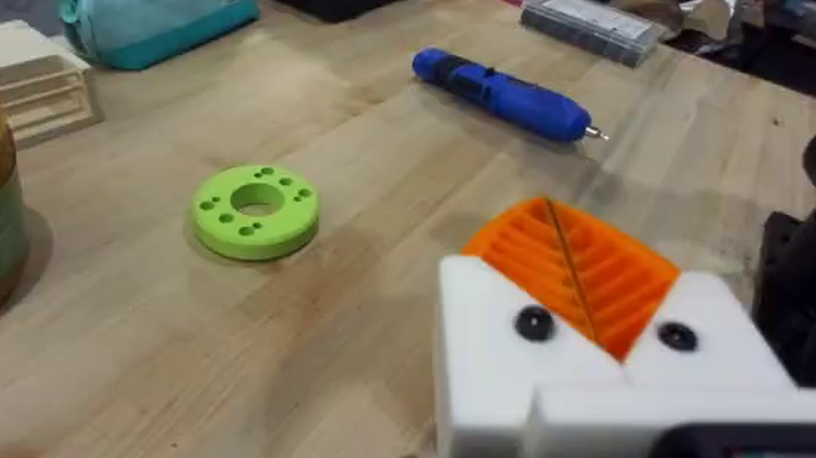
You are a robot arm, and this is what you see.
Q1. Tell me the width of the screwdriver at column 536, row 108 in the real world. Use mm. Just the number.
A1. 42

Q2. What is the longest measurement of the screwdriver at column 536, row 108 (mm)? Just the number.
A2. 230

Q3. If I'm looking through this camera, how far away is the screwdriver at column 536, row 108 (mm)? Just the number.
A3. 545

